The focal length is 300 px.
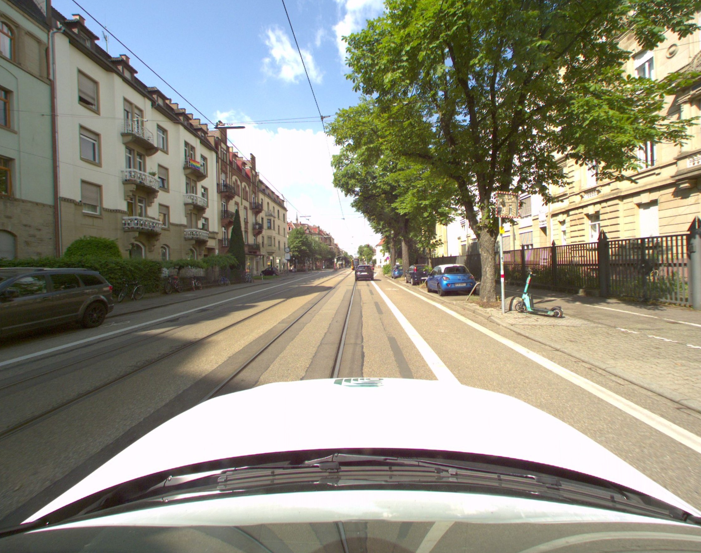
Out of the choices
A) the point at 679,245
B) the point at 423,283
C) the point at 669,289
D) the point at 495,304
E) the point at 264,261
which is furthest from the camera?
the point at 264,261

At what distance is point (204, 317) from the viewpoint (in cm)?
951

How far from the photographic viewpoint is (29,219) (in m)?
16.3

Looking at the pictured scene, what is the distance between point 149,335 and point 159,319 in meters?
2.79

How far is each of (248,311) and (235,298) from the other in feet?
17.9

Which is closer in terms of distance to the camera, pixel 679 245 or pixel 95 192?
pixel 679 245

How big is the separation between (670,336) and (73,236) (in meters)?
26.4

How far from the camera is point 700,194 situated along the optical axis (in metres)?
12.6

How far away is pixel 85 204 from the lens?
20332 millimetres

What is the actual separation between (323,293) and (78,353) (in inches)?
459

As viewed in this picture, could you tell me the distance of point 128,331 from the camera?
26.8ft

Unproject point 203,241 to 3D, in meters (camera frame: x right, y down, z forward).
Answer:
(-15.48, -3.63, 32.17)

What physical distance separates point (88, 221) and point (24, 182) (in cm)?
412

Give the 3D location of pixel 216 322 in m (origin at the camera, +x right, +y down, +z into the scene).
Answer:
(-3.76, 1.28, 8.71)

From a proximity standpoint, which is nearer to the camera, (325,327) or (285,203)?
(325,327)

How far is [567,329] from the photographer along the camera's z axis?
6.73 m

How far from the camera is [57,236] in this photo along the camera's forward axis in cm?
1773

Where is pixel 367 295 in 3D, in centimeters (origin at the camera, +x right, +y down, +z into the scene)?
(83, 91, 1500)

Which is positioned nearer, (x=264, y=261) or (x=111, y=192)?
(x=111, y=192)

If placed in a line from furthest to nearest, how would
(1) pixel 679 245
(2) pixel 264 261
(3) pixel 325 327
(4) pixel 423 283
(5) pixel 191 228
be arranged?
(2) pixel 264 261
(5) pixel 191 228
(4) pixel 423 283
(1) pixel 679 245
(3) pixel 325 327

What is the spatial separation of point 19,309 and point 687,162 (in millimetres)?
23162

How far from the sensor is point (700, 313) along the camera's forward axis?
23.6 feet

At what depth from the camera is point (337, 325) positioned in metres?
7.75
